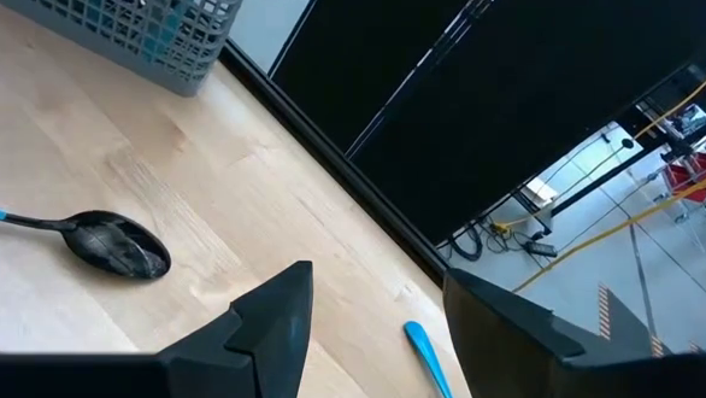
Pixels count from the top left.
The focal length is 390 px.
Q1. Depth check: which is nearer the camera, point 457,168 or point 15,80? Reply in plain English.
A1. Comparing point 457,168 with point 15,80, the nearer to the camera is point 15,80.

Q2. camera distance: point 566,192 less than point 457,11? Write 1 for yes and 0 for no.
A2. 0

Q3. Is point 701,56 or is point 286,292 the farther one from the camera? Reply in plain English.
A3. Given point 701,56 and point 286,292, the farther one from the lens is point 701,56.

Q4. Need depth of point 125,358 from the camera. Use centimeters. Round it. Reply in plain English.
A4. In this image, the depth of point 125,358 is roughly 3 centimetres.

